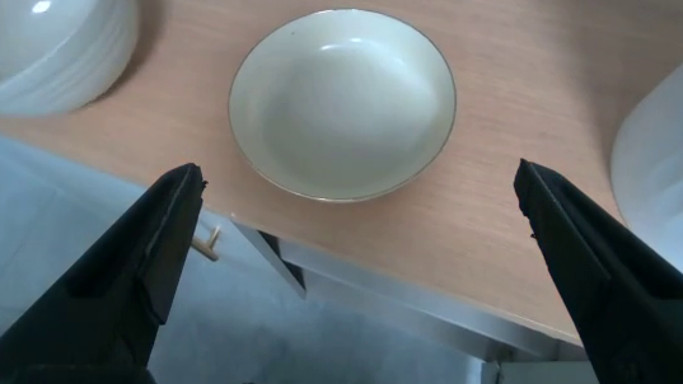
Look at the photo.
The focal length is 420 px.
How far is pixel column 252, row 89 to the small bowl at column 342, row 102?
~6.4 cm.
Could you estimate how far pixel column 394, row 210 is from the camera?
~26.8 cm.
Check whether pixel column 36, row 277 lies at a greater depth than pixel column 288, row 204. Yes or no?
Yes.
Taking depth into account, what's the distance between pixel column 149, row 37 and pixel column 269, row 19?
~10.2 cm.
